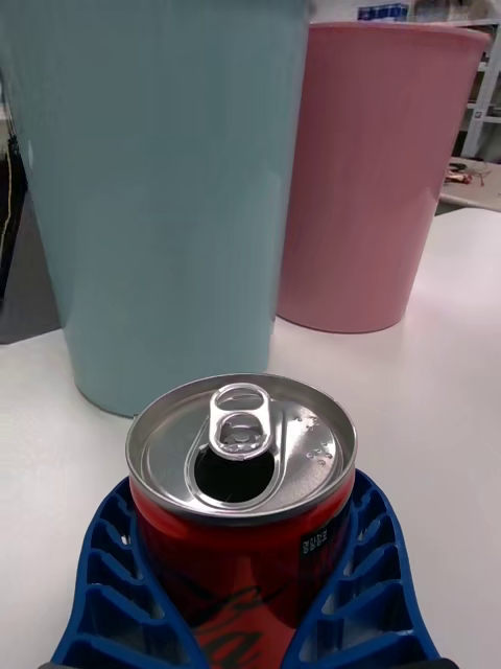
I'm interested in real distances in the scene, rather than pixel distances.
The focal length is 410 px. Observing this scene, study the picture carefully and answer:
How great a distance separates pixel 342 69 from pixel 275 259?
0.135m

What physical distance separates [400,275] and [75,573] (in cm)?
31.2

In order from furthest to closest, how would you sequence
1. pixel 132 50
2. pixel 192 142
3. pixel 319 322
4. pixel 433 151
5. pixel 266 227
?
pixel 319 322, pixel 433 151, pixel 266 227, pixel 192 142, pixel 132 50

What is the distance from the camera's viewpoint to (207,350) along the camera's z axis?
239 millimetres

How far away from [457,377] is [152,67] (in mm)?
290

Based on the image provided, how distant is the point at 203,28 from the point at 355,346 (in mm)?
258

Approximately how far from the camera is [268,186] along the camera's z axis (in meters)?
0.209

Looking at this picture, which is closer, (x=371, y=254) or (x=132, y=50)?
(x=132, y=50)

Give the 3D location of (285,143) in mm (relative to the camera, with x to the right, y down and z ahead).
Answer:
(19, -98, 208)

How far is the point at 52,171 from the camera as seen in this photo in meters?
0.187

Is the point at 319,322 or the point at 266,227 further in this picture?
the point at 319,322

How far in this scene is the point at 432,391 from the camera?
30.2cm

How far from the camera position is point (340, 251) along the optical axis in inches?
12.89

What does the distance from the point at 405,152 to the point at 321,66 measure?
8.1 centimetres

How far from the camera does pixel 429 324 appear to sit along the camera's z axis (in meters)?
0.391

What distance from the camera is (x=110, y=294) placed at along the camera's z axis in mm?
214

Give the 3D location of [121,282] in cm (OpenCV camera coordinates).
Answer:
(-6.5, -2.7, 20.8)

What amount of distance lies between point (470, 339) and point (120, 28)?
352 mm

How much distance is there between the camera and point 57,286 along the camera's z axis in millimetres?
236

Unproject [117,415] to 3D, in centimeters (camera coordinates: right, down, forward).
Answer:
(-8.5, 5.1, 26.5)

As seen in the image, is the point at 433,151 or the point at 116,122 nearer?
the point at 116,122

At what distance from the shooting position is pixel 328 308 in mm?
356

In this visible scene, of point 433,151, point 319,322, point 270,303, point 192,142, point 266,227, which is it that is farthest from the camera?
point 319,322
